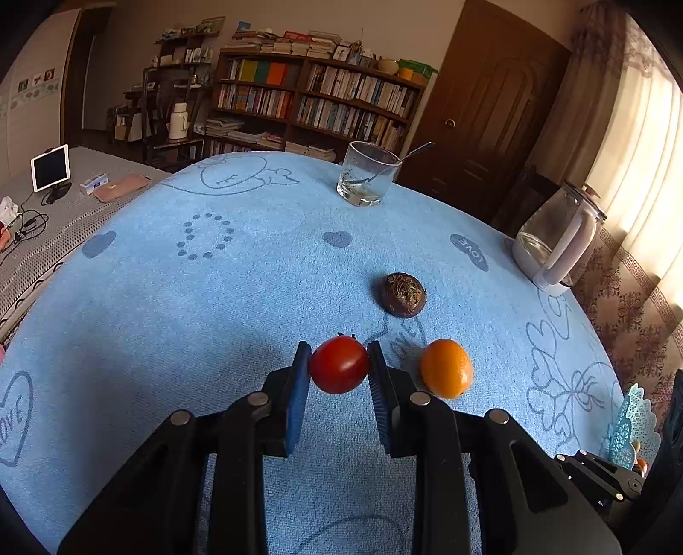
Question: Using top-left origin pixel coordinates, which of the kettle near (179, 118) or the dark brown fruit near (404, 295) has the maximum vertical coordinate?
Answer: The dark brown fruit.

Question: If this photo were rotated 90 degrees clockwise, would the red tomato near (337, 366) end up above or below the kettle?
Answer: Below.

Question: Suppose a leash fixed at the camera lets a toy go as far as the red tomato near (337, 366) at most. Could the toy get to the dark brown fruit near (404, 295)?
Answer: No.

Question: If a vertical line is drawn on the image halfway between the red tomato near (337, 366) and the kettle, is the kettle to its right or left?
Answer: Left.

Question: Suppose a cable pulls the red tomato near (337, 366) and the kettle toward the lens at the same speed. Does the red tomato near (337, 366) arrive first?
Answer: Yes.

